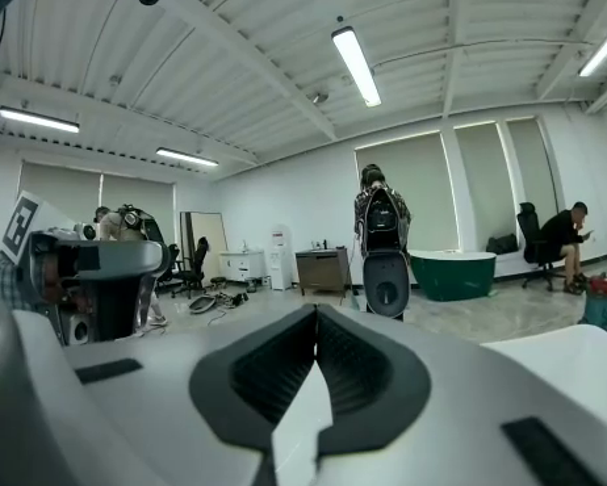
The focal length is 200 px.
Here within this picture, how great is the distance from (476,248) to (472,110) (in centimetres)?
243.2

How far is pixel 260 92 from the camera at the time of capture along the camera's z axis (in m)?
2.20

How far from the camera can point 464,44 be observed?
3.316 ft

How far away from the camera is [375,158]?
342.7 centimetres

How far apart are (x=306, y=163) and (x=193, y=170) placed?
3.28 metres

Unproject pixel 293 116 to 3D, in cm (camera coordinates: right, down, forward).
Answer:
(-18.5, -207.4, 284.7)

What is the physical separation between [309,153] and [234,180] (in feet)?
7.73

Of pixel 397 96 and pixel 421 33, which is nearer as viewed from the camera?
pixel 421 33

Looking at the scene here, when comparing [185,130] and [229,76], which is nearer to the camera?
[229,76]

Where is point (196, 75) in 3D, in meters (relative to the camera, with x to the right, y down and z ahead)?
(-1.343, -1.940, 1.709)

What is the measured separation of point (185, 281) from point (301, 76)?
4510 mm

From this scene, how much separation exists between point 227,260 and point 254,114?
11.034 ft

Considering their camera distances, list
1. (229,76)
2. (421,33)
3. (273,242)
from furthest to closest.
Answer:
(273,242), (229,76), (421,33)

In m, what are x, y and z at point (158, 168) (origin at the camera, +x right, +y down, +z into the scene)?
(-3.733, -1.733, 4.209)

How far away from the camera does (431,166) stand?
115.42 inches

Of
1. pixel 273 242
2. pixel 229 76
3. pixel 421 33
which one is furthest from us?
pixel 273 242

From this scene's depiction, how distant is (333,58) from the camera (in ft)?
5.45

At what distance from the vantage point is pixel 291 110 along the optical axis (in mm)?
2697

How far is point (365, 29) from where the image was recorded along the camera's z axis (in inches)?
48.57

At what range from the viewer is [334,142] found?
3668 millimetres

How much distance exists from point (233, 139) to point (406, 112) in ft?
10.89

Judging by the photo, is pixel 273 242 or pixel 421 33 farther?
pixel 273 242

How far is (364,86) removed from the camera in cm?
171.9
